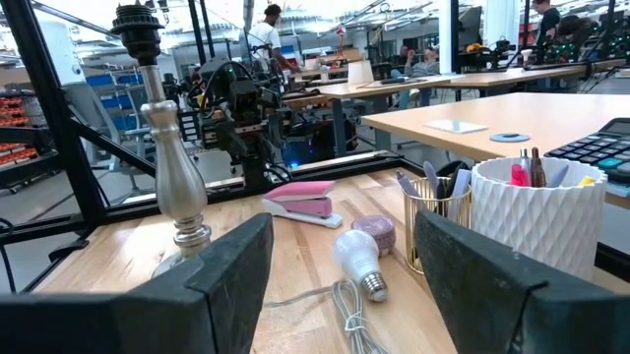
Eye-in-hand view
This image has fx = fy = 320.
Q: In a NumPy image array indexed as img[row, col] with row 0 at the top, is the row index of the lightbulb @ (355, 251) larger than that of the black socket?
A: yes
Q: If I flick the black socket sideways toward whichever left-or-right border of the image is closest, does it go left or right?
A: left
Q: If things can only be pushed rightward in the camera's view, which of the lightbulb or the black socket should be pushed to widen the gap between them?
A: the lightbulb
